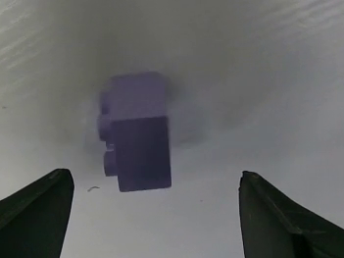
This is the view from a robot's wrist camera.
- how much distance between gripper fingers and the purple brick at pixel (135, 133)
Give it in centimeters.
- About 2.8 centimeters from the purple brick at pixel (135, 133).
